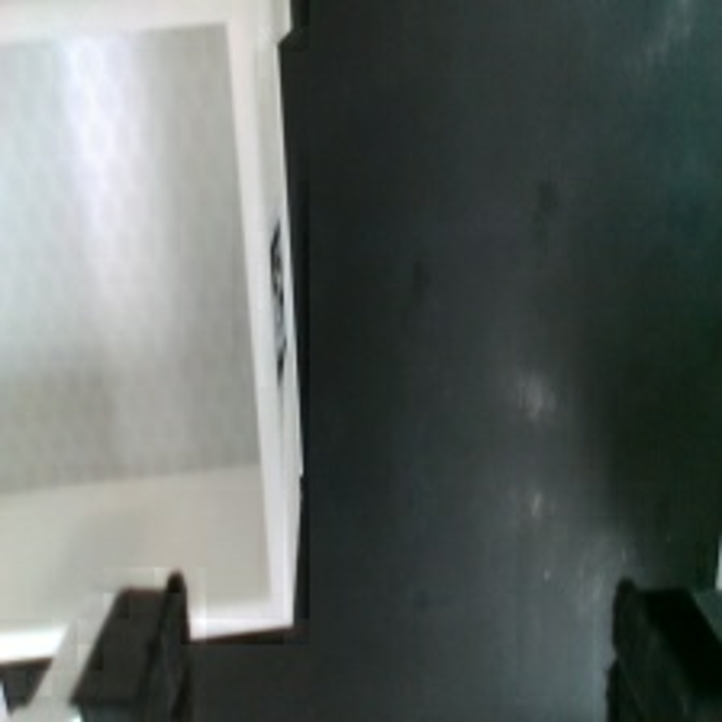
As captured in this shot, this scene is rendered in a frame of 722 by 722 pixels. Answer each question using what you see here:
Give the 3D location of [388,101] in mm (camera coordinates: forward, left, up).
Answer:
(143, -6, 40)

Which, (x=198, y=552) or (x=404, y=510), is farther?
(x=404, y=510)

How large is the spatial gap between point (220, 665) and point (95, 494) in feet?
0.178

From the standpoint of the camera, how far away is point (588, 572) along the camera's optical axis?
181 millimetres

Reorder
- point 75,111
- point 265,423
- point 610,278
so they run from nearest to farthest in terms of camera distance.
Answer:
point 265,423
point 75,111
point 610,278

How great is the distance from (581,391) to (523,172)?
4.7 centimetres

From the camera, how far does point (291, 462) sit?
13.9 cm

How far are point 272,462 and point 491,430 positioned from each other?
0.080 m

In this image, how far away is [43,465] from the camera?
158 mm

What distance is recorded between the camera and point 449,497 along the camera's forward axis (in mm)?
171

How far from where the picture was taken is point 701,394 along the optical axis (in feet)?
0.553

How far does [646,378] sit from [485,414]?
0.173ft

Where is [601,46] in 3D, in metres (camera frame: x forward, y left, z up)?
(0.143, -0.066, 0.049)

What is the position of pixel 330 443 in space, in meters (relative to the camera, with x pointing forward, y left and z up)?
(0.164, 0.012, -0.016)

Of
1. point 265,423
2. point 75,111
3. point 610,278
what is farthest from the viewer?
point 610,278

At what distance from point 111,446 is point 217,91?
7.1 cm

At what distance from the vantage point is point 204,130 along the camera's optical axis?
14.1 centimetres

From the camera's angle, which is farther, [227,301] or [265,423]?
[227,301]

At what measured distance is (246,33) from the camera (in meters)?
0.099

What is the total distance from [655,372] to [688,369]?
11 millimetres

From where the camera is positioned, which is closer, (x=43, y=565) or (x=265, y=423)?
(x=265, y=423)

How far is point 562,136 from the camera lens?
5.81 inches

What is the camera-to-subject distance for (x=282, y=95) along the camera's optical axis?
0.461 ft
